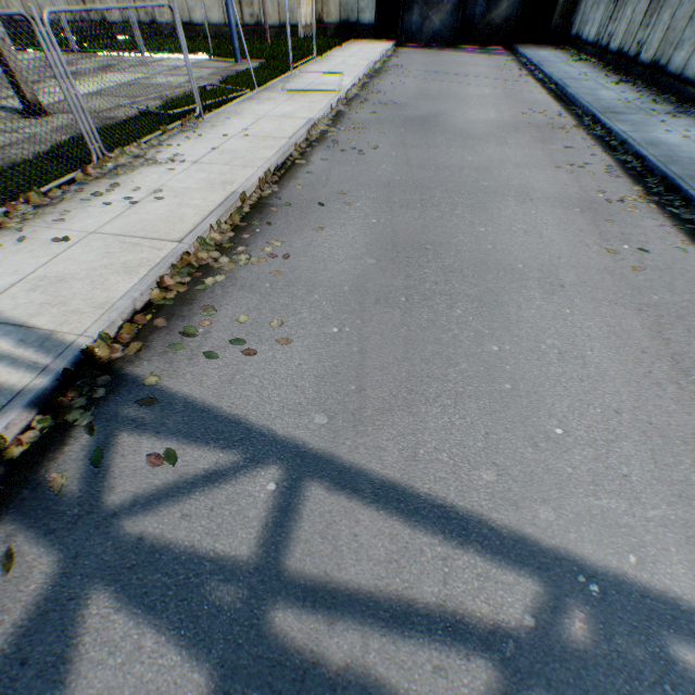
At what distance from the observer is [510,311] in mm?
4074

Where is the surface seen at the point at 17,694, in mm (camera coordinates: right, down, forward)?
(-1745, 1837, 1840)

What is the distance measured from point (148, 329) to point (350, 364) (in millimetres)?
2268

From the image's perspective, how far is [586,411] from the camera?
3.11m

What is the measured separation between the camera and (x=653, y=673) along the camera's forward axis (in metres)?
1.91

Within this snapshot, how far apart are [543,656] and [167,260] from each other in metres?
5.07

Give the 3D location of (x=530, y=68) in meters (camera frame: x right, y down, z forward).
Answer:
(8.89, -13.53, 16.88)

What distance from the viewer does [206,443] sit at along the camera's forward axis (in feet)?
9.39

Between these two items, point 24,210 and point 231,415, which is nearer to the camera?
point 231,415

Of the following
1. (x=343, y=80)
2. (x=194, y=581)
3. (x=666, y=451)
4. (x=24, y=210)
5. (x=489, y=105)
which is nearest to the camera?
(x=194, y=581)

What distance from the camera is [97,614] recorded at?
6.82 feet

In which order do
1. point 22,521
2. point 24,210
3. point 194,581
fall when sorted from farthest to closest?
point 24,210
point 22,521
point 194,581

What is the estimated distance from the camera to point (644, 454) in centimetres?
282

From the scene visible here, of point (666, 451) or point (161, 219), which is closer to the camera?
point (666, 451)

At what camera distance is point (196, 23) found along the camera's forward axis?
74.3 feet

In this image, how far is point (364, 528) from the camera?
242cm

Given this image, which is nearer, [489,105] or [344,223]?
[344,223]

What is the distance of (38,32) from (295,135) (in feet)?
15.1

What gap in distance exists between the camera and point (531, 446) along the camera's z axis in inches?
113

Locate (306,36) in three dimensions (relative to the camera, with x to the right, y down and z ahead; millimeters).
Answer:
(-2604, -19893, 22219)

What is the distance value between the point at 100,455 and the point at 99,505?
43cm

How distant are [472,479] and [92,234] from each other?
5.68 meters

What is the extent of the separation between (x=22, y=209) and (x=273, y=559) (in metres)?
6.27
